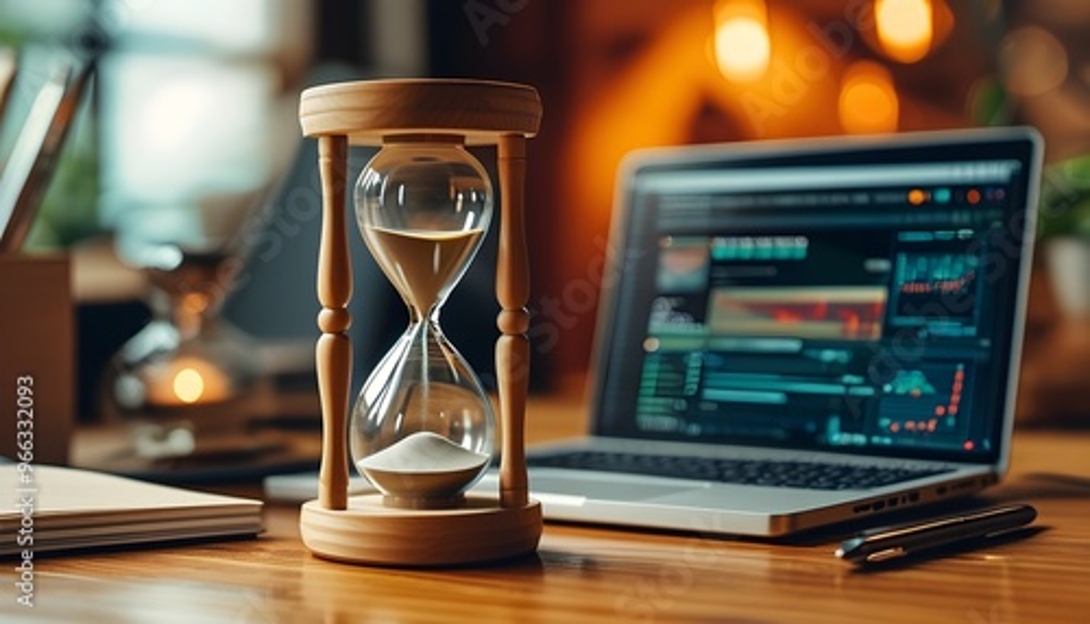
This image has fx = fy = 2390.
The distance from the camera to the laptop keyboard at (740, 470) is 5.0 feet.
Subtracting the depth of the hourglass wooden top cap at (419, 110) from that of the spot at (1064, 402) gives 2.7 feet.
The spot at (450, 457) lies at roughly 4.1 feet from the camera.
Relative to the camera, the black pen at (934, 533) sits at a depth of 4.2 feet.
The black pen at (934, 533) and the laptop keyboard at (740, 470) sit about 0.8 feet from each other.
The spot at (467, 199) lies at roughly 4.1 feet from the camera.
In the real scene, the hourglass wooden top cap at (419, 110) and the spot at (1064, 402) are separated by 3.2 feet, point to point.
